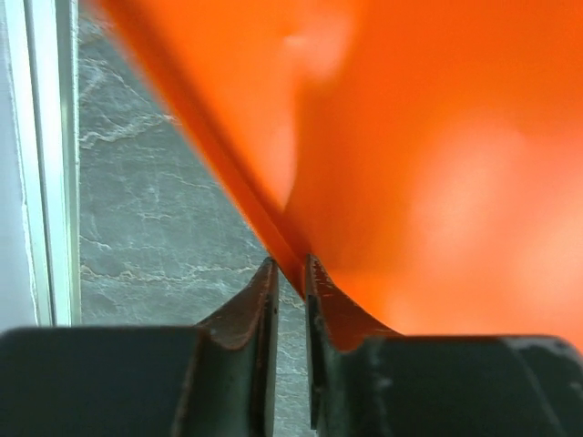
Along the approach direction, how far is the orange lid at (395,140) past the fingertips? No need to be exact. 2 centimeters from the fingertips.
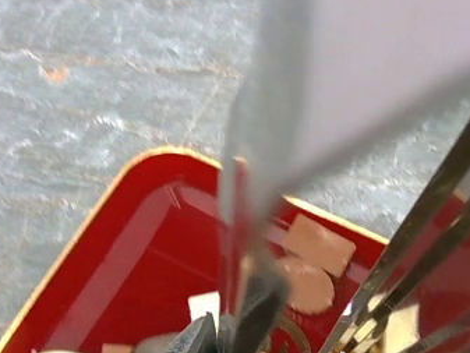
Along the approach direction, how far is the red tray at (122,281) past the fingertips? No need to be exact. 11 centimeters from the fingertips.
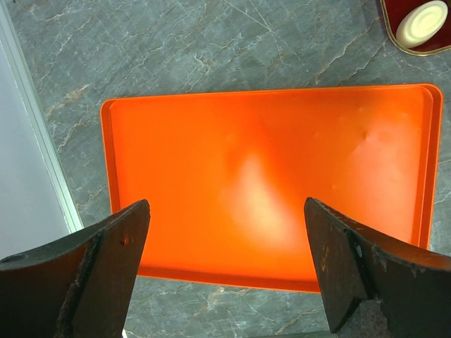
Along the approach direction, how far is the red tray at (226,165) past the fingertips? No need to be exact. 11 centimeters from the fingertips.
